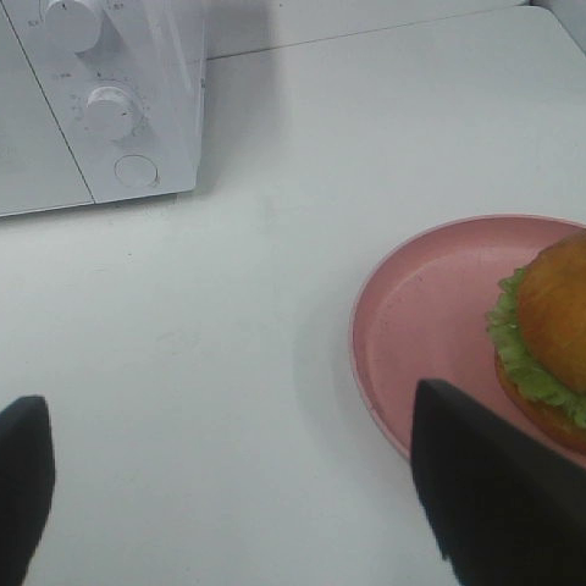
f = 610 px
Estimate the straight-line distance from the gripper tips to the burger near (564,341). Measure in cm.
=> 24.3 cm
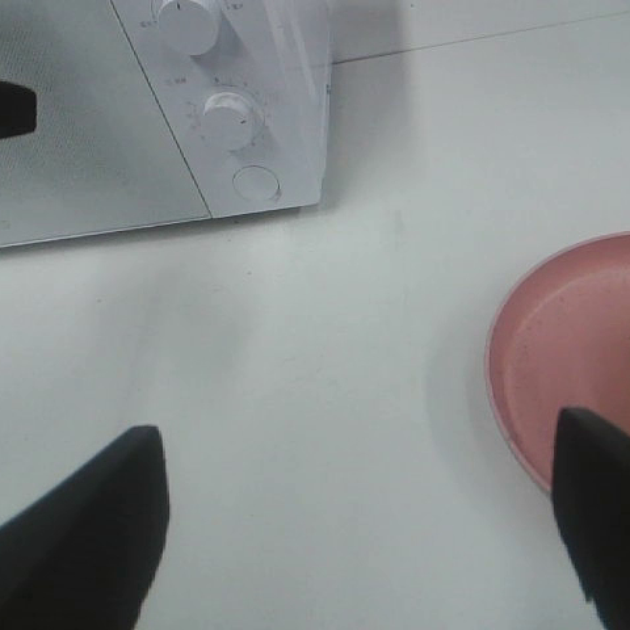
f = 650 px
Estimate the straight-line distance from the gripper tips to the pink plate near (571,341). Measure in cm.
=> 32.4 cm
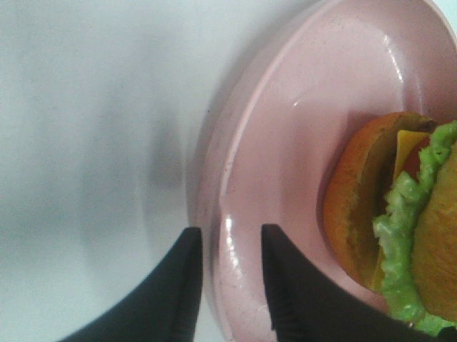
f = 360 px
Estimate the straight-line distance from the gripper tips to the burger near (400,228). Measure in cm.
=> 9.1 cm
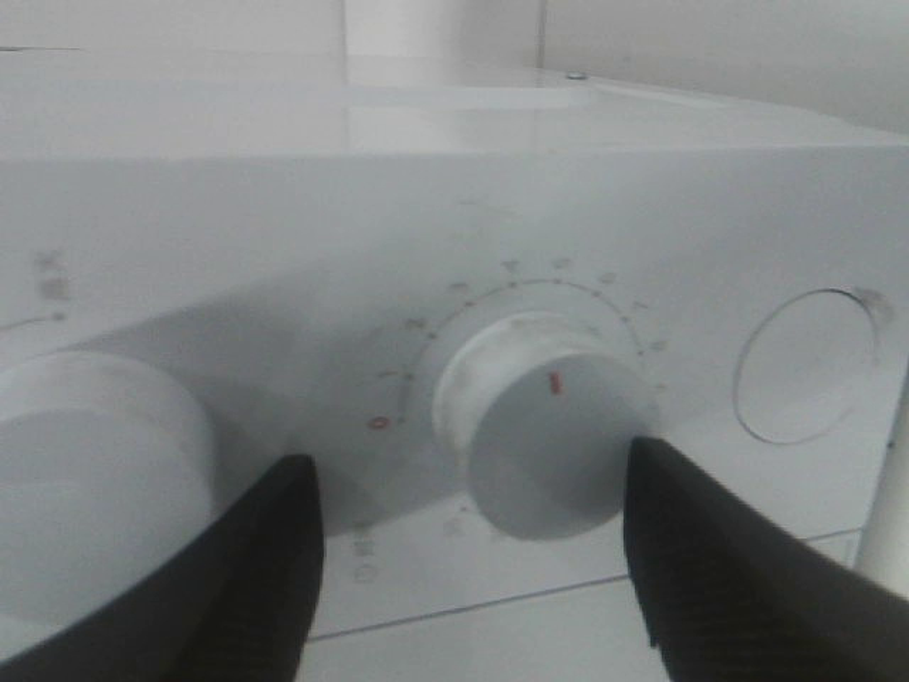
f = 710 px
Estimate the straight-line distance from the gripper tips to the panel dial near (547,442). Measure in cm.
=> 1.9 cm
